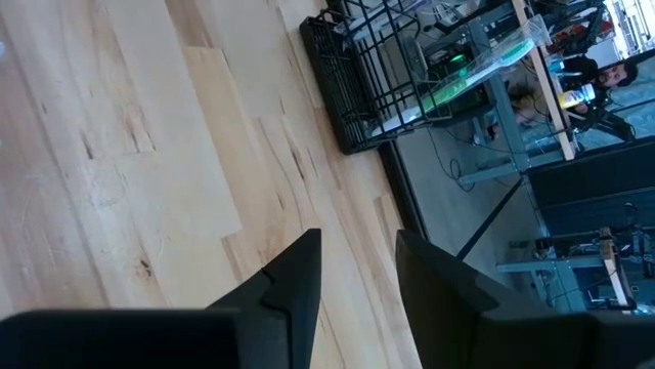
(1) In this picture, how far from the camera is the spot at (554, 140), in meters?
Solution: around 2.467 m
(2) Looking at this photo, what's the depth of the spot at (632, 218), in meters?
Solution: around 3.705 m
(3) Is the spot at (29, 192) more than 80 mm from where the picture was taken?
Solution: yes
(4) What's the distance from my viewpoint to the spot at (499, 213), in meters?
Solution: around 3.442 m
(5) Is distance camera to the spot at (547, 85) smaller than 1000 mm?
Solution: no
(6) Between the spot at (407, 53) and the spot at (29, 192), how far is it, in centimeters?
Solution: around 34.4 cm
